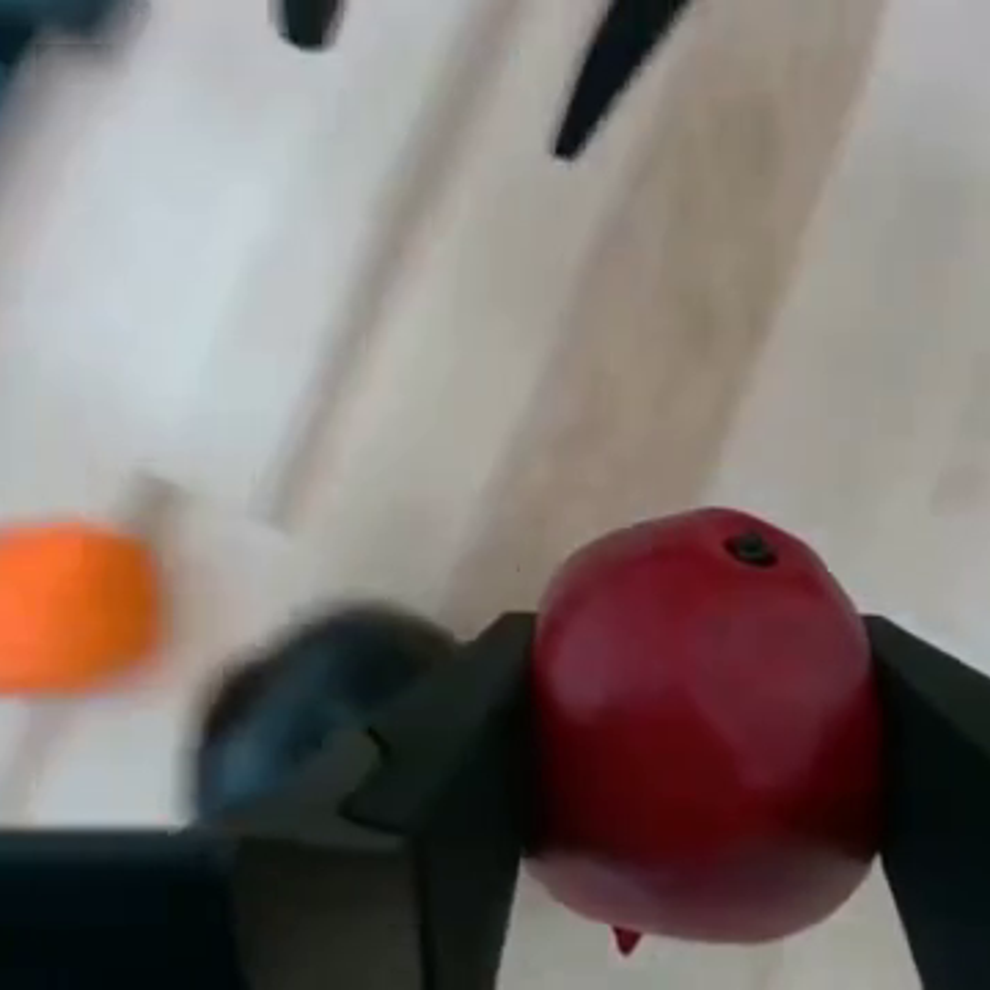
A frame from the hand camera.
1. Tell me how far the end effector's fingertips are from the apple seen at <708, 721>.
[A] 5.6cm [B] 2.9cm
B
